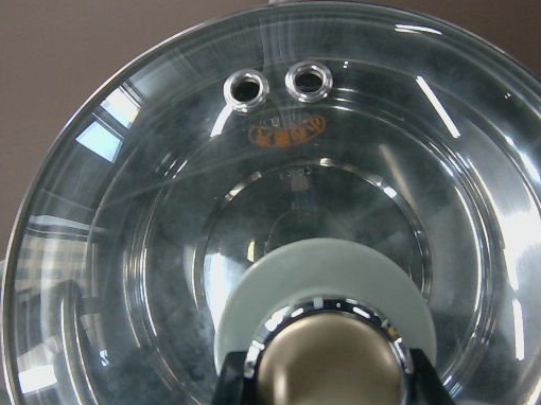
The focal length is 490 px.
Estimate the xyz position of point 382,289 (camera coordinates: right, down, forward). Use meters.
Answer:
(0.035, 0.027, 0.152)

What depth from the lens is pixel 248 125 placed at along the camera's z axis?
0.784 feet

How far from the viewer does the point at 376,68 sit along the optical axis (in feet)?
0.636

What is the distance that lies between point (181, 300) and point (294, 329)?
0.149 m

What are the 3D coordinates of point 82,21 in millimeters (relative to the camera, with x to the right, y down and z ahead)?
(-122, -117, 319)

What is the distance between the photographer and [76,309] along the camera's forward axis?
20.8cm

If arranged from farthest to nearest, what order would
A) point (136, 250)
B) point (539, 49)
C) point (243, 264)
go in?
point (539, 49)
point (243, 264)
point (136, 250)

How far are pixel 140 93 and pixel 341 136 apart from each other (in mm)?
109

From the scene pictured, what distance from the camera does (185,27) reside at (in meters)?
0.315

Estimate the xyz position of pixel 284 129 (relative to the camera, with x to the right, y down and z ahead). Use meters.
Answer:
(0.007, -0.037, 0.248)

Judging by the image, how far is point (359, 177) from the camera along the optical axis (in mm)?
264

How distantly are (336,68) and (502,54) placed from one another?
0.202 ft

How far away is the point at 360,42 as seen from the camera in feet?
0.605

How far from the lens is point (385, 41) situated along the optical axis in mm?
182

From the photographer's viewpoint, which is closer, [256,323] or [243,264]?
[256,323]

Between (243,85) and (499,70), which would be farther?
(243,85)

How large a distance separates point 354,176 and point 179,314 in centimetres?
12.0

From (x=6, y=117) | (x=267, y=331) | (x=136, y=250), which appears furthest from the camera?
(x=6, y=117)

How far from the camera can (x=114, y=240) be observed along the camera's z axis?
230 mm

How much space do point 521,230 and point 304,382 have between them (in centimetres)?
14.4

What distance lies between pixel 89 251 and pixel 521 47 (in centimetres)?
27.8

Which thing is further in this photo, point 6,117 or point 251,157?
point 6,117

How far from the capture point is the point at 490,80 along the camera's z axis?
0.177 metres
